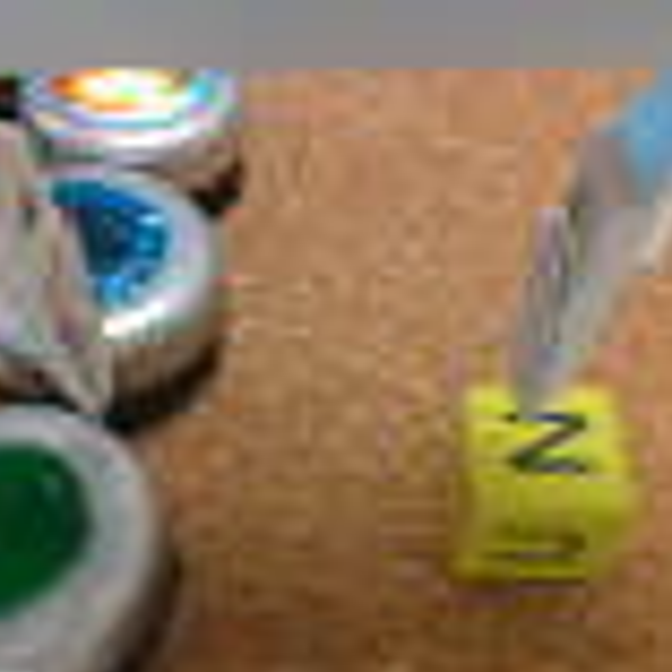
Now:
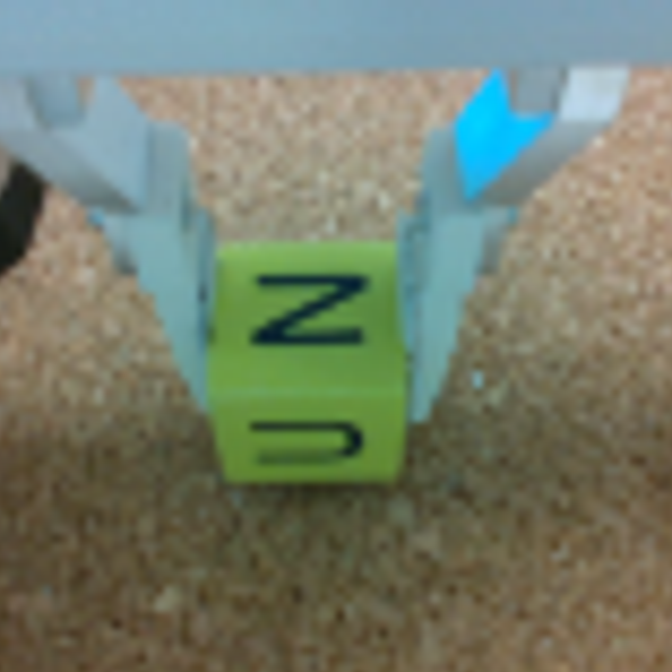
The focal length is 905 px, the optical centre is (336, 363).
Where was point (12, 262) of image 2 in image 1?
[207, 379]
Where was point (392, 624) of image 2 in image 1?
out of view
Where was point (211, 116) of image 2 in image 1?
[354, 254]
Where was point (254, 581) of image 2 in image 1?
[464, 655]
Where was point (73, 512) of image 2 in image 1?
[301, 597]
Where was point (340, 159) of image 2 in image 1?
[469, 296]
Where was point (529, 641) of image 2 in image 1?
out of view
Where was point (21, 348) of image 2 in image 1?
[229, 455]
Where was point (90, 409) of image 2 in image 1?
[298, 508]
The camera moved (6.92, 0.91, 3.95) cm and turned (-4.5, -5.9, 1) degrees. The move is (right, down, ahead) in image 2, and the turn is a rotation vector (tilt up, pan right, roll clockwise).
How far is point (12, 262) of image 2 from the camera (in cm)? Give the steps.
In image 1: (207, 379)
Lens distortion: small
With the camera's turn undone = (207, 379) rotated by (4.5, 5.9, -1) degrees = (301, 309)
Disparity in x = 301 - 12 = 289 px
Pixels from centre = 301 - 336 = -35 px
Depth = (focal length · move right - pixels from centre · move ahead) / disparity = (905 · 6.92 - (-35) · 3.95) / 289 = (6262.6 - (-138.25)) / 289 = 6400.85 / 289 = 22.1 cm
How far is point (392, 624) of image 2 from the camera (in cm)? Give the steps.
In image 1: out of view, so can't triangulate
Depth ≈ 16.9 cm
